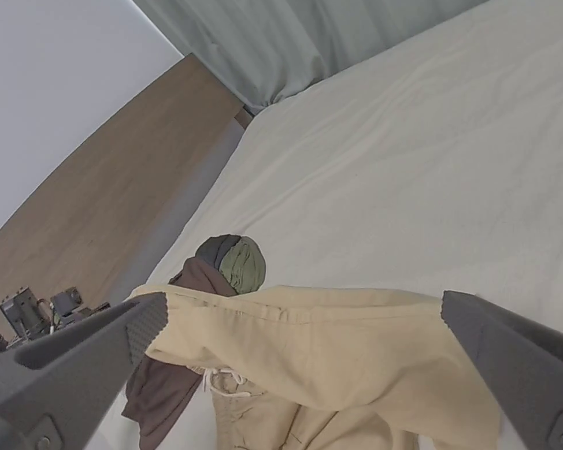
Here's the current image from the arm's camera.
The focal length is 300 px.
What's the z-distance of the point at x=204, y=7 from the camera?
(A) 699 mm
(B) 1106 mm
B
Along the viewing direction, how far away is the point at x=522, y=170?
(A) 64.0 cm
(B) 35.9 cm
B
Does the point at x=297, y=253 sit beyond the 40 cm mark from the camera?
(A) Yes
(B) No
A
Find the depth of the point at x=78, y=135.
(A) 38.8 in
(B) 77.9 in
A
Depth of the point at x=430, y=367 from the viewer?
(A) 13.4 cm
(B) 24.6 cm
B
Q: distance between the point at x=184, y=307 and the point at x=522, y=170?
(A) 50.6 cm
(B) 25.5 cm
A
